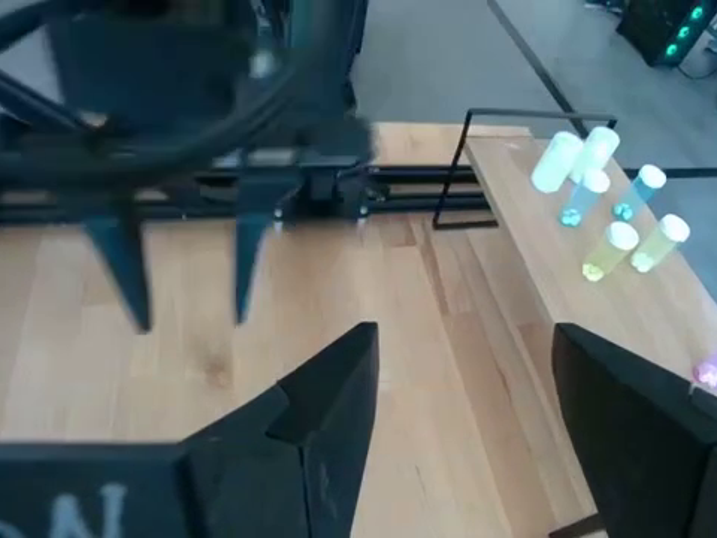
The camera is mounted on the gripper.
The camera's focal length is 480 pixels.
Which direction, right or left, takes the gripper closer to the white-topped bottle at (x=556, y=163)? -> right
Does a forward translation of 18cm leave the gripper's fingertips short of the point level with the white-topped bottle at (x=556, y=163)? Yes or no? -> yes
